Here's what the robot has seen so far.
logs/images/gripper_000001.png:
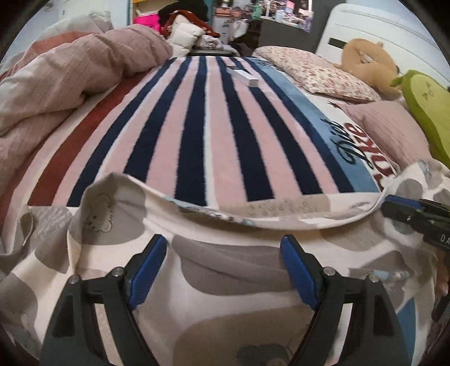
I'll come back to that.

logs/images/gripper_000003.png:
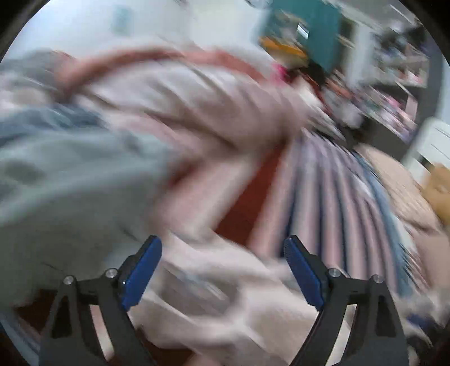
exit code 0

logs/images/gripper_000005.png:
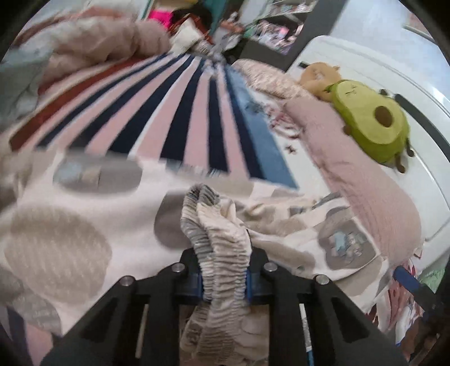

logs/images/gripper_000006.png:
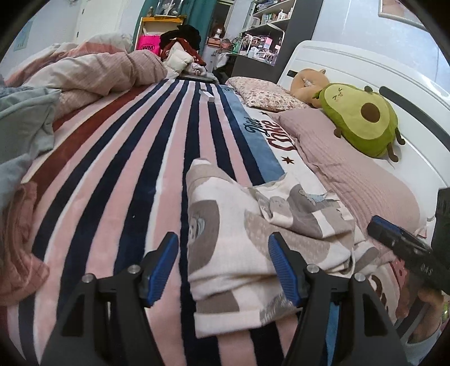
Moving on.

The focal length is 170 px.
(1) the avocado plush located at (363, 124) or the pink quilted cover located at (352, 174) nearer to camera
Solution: the pink quilted cover
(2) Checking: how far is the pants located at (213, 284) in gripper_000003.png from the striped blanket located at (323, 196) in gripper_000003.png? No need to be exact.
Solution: It's about 0.35 m.
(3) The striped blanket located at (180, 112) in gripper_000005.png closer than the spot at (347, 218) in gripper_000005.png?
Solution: no
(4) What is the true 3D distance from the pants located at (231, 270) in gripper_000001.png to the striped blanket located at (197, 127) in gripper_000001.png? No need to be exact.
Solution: The distance is about 0.21 m.
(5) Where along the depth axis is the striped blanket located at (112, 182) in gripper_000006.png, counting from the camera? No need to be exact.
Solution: 0.23 m from the camera.
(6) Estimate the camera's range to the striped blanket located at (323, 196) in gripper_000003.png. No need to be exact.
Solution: The depth is 0.39 m.
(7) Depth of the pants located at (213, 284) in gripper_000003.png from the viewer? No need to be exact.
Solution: It's roughly 0.19 m from the lens.
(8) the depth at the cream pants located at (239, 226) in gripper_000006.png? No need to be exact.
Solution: That's 0.14 m.
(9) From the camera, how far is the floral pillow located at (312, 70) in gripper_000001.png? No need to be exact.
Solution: The camera is 0.41 m from the floral pillow located at (312, 70) in gripper_000001.png.
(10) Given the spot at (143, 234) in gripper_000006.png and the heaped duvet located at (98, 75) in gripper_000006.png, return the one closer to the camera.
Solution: It looks like the spot at (143, 234) in gripper_000006.png is nearer.
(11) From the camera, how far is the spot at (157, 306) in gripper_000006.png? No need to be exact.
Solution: About 0.13 m.
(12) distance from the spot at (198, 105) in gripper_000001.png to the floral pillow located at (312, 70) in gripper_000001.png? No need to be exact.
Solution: About 0.43 m.
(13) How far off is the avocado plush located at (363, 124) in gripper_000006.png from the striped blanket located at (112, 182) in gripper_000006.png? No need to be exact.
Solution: It comes to 0.74 m.
